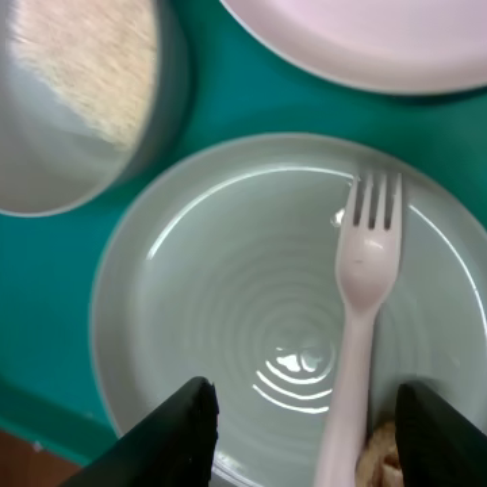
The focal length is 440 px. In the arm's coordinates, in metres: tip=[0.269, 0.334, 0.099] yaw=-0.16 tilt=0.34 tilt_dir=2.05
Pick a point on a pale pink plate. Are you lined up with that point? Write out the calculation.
Pale pink plate: pixel (387, 46)
Where the gripper would land: (351, 289)
Error right in the picture ≈ 0.012 m
Error up in the picture ≈ 0.096 m
Picture right, in the arm's axes = (cos(yaw), sin(yaw)) = (cos(-0.16), sin(-0.16)) = (0.987, -0.159)
Picture up, in the arm's axes = (-sin(yaw), cos(yaw)) = (0.159, 0.987)
Move = error right · picture right + error up · picture up = 0.012 · (0.987, -0.159) + 0.096 · (0.159, 0.987) = (0.027, 0.093) m
Goal = tip + move = (0.269, 0.334) + (0.027, 0.093) = (0.296, 0.427) m
Length of the move = √(0.027² + 0.093²) = 0.097 m
Lined up (within 0.02 m)? 0.097 ≥ 0.02, so no
